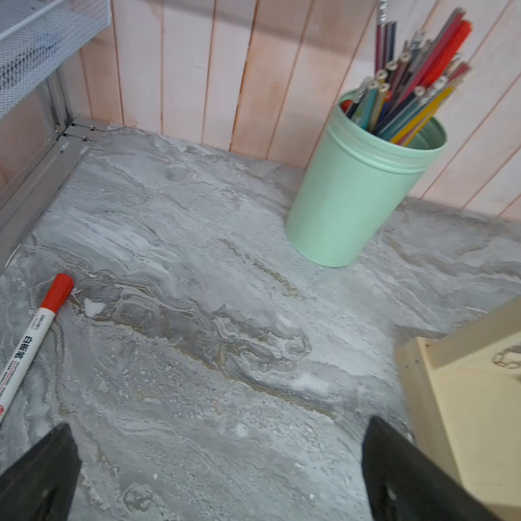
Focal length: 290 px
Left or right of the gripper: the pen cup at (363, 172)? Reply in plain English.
Relative to my fingers, the pen cup at (363, 172) is on my right.
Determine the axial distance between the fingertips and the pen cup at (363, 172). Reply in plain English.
The remaining forward travel before the fingers are even with the pen cup at (363, 172) is 213 mm.
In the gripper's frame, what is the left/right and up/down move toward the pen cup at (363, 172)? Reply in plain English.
In gripper coordinates, pointing the fingers straight at the pen cup at (363, 172) calls for a shift of 133 mm to the right and 39 mm up.
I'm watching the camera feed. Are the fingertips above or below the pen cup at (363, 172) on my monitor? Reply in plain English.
The fingertips appear below the pen cup at (363, 172) in the photo.
